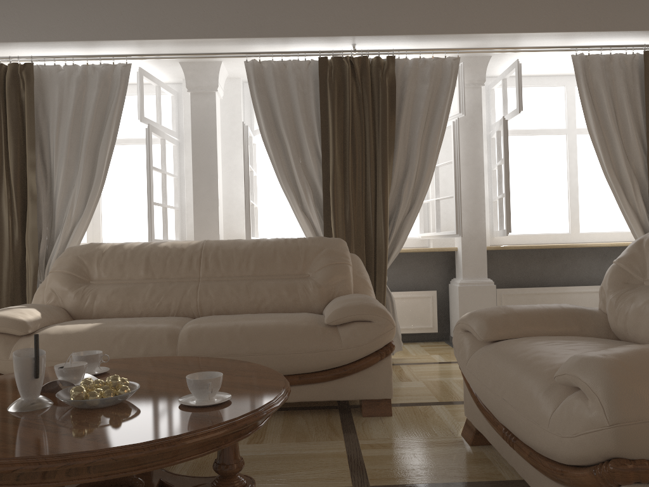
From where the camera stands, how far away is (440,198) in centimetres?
452

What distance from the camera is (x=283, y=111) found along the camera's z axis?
4070 millimetres

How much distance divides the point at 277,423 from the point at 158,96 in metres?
3.00

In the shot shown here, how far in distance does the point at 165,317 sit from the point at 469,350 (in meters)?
1.64

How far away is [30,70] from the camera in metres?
3.98

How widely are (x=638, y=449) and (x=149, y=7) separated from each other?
3.89 meters

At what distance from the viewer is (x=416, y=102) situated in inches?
163

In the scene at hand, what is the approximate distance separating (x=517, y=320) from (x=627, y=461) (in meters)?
0.99

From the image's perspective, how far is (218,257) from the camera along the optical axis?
11.0 ft

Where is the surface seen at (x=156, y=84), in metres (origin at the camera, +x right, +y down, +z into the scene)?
(-1.34, -1.27, 4.49)

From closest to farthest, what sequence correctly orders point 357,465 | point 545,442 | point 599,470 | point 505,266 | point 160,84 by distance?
1. point 599,470
2. point 545,442
3. point 357,465
4. point 160,84
5. point 505,266

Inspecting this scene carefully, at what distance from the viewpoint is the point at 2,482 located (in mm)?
1250

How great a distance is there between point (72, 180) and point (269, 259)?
5.79 ft

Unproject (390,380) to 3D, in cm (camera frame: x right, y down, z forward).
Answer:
(32, 67, 274)

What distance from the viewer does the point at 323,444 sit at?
236cm

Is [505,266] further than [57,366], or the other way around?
[505,266]

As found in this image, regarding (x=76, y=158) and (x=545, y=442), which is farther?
(x=76, y=158)

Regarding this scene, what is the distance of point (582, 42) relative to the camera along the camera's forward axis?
4.18 meters

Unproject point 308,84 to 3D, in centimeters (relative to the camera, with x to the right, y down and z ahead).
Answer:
(-12, -116, 410)

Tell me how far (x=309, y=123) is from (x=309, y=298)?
1.48m

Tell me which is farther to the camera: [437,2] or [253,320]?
[437,2]

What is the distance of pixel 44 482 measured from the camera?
125cm

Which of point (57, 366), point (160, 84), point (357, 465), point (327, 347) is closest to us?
point (57, 366)
